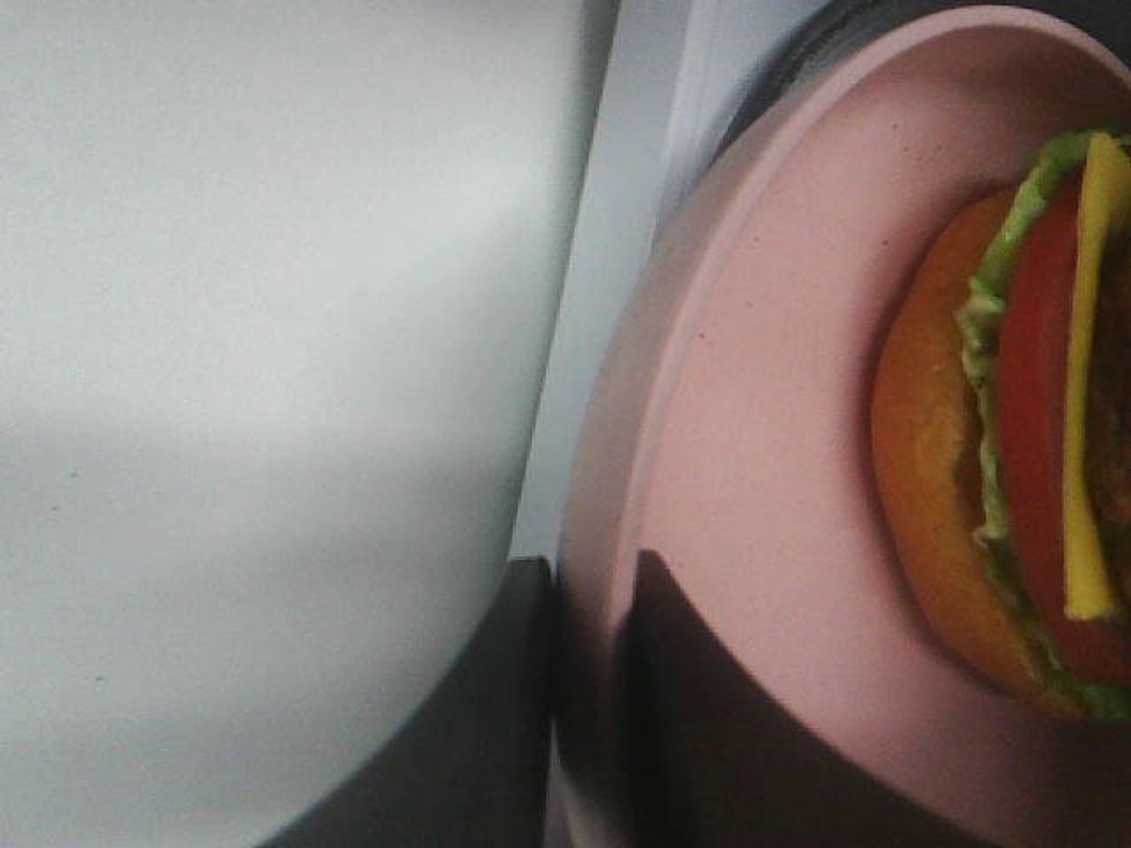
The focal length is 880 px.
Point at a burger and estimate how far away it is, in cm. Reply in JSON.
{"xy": [1002, 371], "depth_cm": 15.1}
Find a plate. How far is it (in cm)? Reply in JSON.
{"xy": [725, 451], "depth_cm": 15.5}
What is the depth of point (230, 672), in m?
0.21
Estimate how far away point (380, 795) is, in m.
0.07
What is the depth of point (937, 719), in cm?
18.6
